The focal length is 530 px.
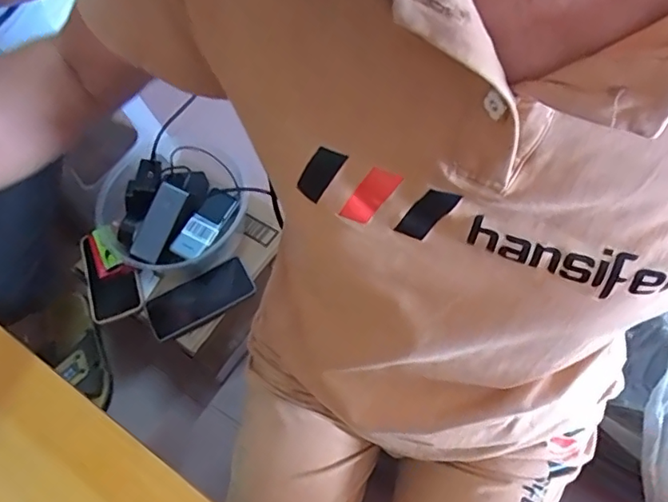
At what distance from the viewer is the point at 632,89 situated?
16.7 centimetres

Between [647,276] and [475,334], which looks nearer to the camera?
[647,276]

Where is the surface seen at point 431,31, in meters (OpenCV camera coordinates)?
(0.032, -0.072, 0.174)

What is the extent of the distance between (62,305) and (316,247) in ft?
2.722

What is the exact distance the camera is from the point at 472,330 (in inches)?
11.41

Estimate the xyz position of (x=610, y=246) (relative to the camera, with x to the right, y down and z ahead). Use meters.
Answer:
(0.125, -0.002, 0.238)

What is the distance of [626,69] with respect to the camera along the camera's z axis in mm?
167

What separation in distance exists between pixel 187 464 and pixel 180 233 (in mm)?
384

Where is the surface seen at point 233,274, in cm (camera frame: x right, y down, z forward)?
(-15.8, 3.7, 83.3)

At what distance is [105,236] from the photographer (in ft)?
2.667

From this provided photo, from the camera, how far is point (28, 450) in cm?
42.0

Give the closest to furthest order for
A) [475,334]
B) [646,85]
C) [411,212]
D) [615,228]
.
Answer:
[646,85] → [615,228] → [411,212] → [475,334]

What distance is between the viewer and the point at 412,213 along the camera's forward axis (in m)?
0.261

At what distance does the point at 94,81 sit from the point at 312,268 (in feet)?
0.715

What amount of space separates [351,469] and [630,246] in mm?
346

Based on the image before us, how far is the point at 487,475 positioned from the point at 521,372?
16.6 cm

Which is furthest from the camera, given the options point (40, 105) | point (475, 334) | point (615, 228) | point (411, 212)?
point (40, 105)

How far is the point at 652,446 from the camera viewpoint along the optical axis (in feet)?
1.935

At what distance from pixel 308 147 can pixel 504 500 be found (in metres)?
0.352

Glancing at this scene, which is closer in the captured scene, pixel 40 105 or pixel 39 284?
pixel 40 105

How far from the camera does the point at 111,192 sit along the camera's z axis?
84.0cm

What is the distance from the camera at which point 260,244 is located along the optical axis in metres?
0.855

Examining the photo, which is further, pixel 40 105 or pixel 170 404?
pixel 170 404
